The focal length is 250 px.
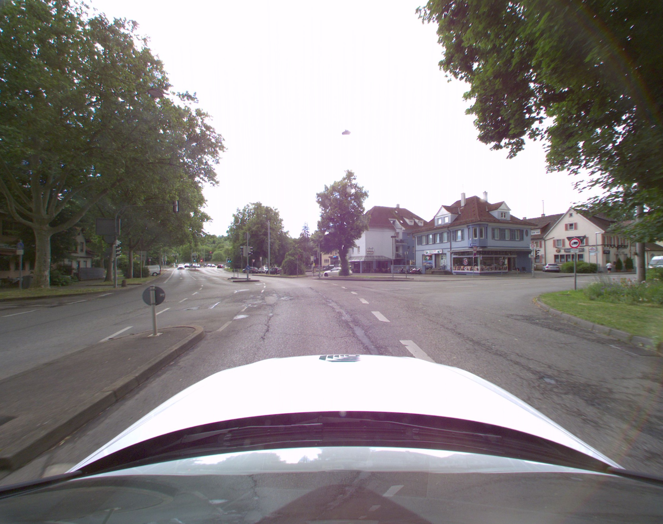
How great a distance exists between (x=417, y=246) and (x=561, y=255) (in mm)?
24545

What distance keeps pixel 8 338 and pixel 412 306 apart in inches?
429

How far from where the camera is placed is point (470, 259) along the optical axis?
3931 cm

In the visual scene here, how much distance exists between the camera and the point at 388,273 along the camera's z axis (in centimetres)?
4297

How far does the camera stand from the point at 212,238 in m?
46.3

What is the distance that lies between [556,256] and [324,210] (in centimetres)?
4318

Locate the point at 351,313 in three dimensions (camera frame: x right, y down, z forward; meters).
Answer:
(0.48, 1.61, 7.67)

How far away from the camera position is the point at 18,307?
11.3m

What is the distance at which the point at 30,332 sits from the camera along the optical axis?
21.4 feet

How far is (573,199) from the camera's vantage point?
8856mm

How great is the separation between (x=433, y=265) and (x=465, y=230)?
809 cm

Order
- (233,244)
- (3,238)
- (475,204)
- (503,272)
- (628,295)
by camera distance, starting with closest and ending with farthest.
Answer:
1. (628,295)
2. (3,238)
3. (503,272)
4. (475,204)
5. (233,244)

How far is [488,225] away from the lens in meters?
33.8

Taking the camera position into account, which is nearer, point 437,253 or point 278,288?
point 278,288

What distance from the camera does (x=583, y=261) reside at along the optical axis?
38.2 meters

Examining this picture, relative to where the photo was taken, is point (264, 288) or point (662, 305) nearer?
point (662, 305)

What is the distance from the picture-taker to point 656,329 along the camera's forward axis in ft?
17.4

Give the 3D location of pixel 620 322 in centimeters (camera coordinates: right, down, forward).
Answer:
(684, 147, 598)

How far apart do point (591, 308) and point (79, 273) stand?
47.1 meters

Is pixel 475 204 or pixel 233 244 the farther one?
pixel 233 244

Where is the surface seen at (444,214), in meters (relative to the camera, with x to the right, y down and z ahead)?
(17.16, -7.26, 39.37)

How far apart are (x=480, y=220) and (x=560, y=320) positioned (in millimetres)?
29430

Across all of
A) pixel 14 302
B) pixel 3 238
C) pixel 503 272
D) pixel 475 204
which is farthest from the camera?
pixel 475 204
